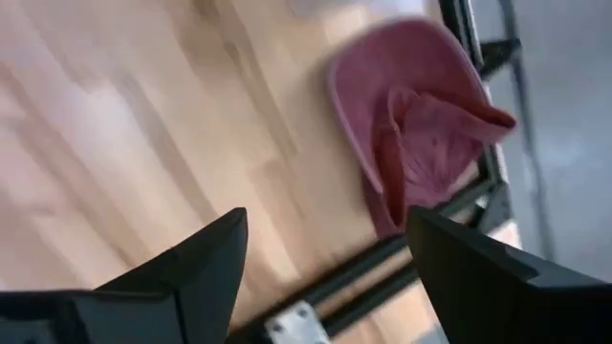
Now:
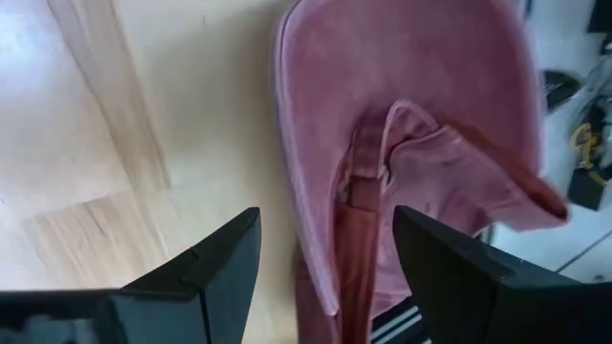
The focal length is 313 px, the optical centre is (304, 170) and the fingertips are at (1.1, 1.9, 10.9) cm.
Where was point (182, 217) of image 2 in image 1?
[305, 167]
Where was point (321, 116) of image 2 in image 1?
[356, 105]
